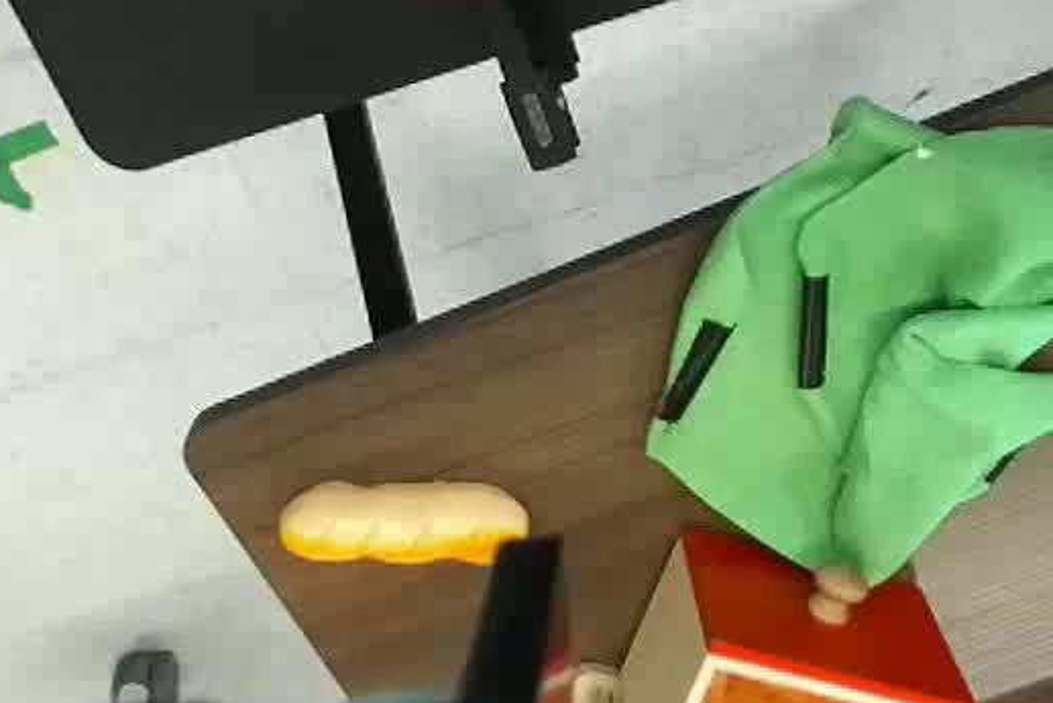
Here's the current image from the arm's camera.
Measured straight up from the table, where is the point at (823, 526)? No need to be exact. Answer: 16 millimeters.
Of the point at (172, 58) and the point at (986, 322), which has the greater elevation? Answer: The point at (986, 322).
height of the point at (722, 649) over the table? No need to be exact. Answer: 86 millimeters.
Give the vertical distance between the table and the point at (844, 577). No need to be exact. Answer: 35 millimeters.
